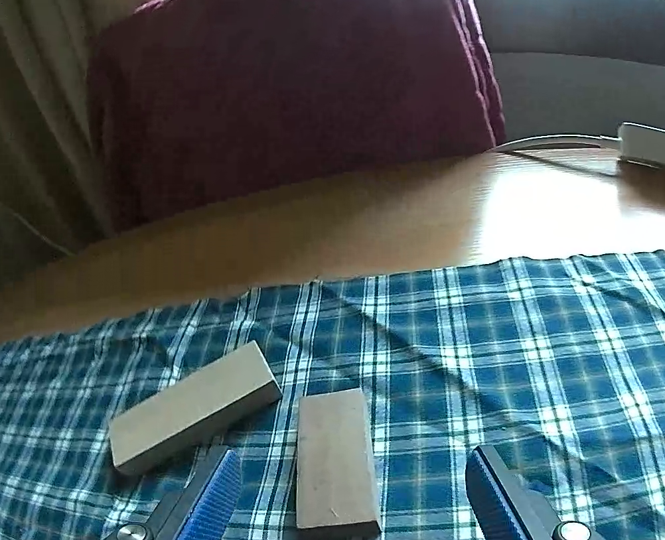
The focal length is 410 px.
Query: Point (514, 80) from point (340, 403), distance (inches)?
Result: roughly 21.0 inches
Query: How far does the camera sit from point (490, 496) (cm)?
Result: That's 8.3 centimeters.
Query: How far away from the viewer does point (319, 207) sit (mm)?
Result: 335 millimeters or so.
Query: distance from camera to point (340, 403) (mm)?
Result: Roughly 173 millimeters.
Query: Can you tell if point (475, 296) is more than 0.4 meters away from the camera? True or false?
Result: False.
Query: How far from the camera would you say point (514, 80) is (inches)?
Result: Roughly 19.6 inches from the viewpoint.
